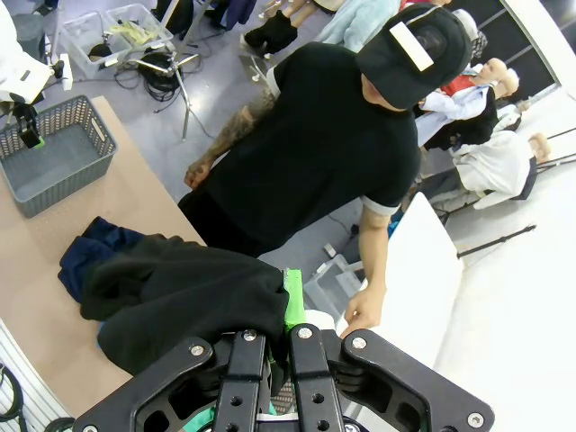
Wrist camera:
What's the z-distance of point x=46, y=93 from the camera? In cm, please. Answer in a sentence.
Point x=46, y=93 has a depth from the camera of 155.2 centimeters.
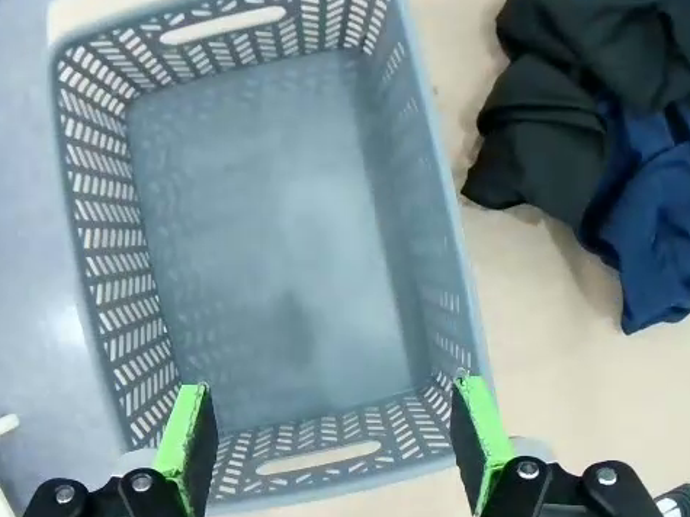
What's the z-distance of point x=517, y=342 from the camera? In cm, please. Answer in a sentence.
Point x=517, y=342 has a depth from the camera of 41.4 centimeters.
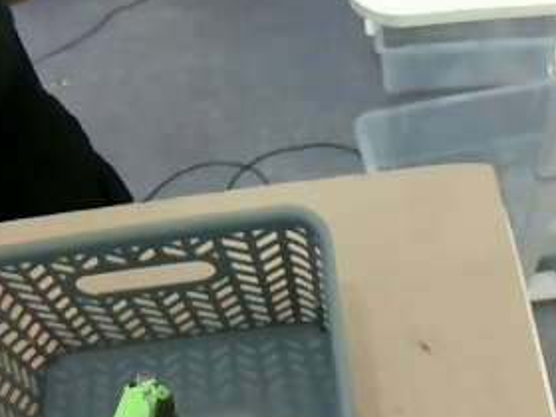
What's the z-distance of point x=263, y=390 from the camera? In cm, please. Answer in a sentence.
Point x=263, y=390 has a depth from the camera of 45.3 centimeters.
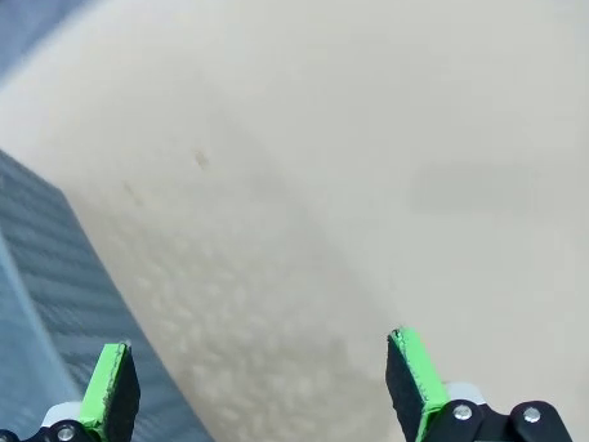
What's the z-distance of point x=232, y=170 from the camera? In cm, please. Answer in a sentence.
Point x=232, y=170 has a depth from the camera of 31.7 centimeters.
